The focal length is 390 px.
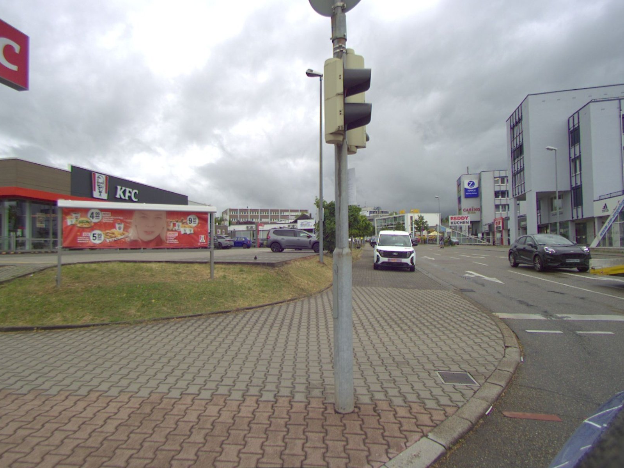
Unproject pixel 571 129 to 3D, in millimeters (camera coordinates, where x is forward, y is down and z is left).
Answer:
(44186, -10959, -28201)

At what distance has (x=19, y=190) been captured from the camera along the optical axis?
788 inches

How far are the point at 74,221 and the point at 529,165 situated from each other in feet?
164

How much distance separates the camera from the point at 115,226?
25.9 feet

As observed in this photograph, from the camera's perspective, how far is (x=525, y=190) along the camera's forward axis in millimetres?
48528

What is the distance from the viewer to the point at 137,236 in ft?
26.7

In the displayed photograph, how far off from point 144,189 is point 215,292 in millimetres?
29355

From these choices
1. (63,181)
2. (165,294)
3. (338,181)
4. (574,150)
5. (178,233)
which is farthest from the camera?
(574,150)

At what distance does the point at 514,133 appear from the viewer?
52.3 m

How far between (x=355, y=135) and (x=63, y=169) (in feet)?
88.8

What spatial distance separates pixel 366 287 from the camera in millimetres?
10562

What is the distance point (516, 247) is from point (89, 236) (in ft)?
58.6

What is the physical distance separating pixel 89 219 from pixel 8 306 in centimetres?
209

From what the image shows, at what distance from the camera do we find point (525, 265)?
61.2 feet

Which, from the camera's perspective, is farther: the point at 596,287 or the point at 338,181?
the point at 596,287

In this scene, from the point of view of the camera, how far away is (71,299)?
6.60m

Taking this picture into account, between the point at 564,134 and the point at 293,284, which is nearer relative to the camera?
the point at 293,284

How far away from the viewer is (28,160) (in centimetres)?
2175

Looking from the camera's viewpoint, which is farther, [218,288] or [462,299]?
[462,299]

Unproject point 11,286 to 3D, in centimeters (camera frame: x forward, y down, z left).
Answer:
(711, 98, 581)

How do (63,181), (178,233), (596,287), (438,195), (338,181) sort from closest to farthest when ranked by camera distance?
(338,181), (178,233), (596,287), (63,181), (438,195)

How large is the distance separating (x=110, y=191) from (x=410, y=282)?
1012 inches

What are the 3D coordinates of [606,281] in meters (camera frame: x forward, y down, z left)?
(12.36, 1.38, -8.86)
